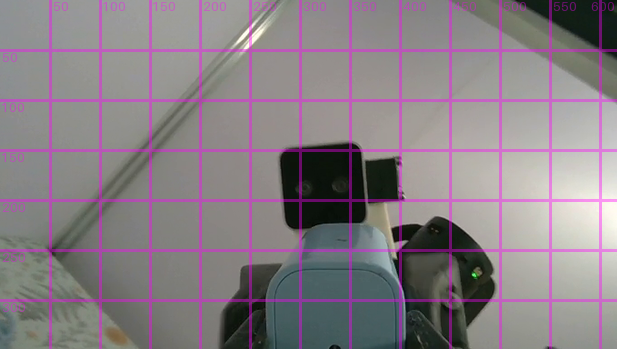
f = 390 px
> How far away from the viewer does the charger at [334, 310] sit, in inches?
about 3.1 inches
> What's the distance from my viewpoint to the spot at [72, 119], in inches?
about 26.8 inches
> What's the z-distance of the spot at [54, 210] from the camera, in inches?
about 30.9 inches
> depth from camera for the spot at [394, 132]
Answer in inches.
about 31.1 inches
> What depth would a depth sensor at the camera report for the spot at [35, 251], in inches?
about 30.0 inches
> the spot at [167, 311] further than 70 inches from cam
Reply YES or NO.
NO
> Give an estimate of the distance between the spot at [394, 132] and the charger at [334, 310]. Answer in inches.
about 29.2 inches
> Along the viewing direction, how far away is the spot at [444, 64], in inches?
about 31.6 inches
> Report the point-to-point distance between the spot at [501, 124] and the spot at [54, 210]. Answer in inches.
about 35.0 inches
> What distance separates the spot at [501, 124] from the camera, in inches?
about 29.8 inches
